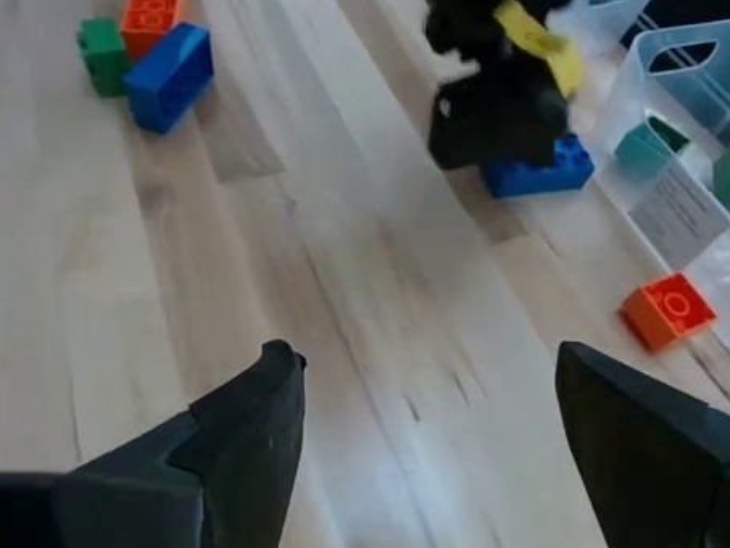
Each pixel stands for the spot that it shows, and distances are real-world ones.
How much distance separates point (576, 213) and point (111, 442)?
0.925 ft

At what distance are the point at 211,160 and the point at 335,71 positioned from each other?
120 mm

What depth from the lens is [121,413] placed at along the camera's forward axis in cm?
22.4

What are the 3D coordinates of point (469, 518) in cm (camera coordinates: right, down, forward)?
(4.4, 10.3, 21.8)

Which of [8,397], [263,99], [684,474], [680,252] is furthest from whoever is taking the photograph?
[263,99]

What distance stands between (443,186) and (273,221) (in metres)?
0.107

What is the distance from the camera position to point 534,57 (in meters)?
0.201

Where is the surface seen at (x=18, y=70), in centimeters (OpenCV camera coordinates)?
(-21.5, -12.7, 32.9)

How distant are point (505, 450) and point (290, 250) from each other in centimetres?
14.7

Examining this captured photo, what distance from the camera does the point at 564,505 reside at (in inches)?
8.88

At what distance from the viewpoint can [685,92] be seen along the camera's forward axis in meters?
0.395

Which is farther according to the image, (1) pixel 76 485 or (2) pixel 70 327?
(2) pixel 70 327

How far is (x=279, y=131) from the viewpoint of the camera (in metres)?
0.330

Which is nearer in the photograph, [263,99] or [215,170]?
[215,170]

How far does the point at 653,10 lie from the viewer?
42.9 cm

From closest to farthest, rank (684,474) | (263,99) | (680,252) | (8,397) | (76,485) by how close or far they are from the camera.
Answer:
(76,485) < (684,474) < (8,397) < (680,252) < (263,99)

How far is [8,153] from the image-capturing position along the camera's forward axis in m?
0.292

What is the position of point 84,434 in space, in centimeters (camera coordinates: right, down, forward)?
(-11.6, 6.6, 21.7)

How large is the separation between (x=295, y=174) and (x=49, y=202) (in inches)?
5.17

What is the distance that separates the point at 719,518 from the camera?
6.0 cm

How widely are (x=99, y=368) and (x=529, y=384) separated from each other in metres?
0.201

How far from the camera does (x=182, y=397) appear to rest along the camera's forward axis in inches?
9.10
